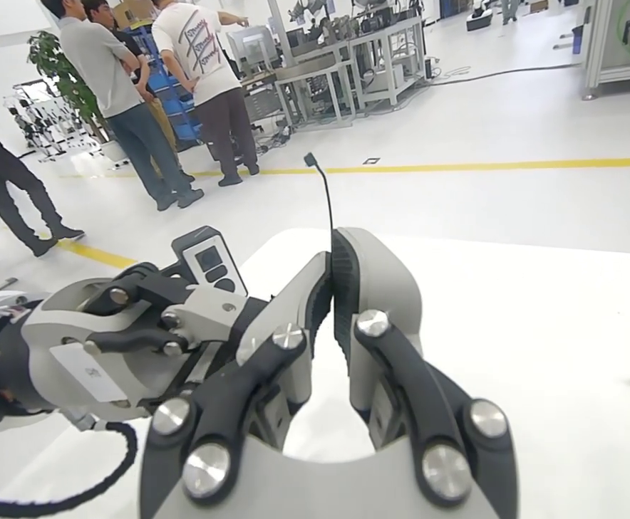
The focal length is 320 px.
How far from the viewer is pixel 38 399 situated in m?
0.169

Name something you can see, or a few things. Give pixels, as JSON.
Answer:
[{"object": "black zip tie", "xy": [327, 202]}]

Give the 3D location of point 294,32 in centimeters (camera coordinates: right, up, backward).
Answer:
(-24.2, 287.8, -388.7)

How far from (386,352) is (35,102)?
23.949ft

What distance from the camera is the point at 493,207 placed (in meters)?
1.678

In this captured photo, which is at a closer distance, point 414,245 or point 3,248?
point 414,245

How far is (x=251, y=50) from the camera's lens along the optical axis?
3916 mm

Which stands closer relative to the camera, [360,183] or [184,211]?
[360,183]

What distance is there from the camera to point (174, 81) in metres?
4.530

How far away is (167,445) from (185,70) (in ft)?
9.826

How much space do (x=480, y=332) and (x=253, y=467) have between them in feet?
1.120

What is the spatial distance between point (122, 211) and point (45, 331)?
155.18 inches

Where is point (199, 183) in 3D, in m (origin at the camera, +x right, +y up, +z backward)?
(-1.286, 0.868, -3.604)

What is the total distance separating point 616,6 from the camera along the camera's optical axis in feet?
6.539

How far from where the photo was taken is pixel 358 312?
0.332 feet

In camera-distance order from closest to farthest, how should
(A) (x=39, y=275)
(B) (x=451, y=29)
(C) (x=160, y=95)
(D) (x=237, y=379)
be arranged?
(D) (x=237, y=379) → (A) (x=39, y=275) → (C) (x=160, y=95) → (B) (x=451, y=29)

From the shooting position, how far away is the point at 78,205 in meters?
4.156

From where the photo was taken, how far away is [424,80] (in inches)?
159.00
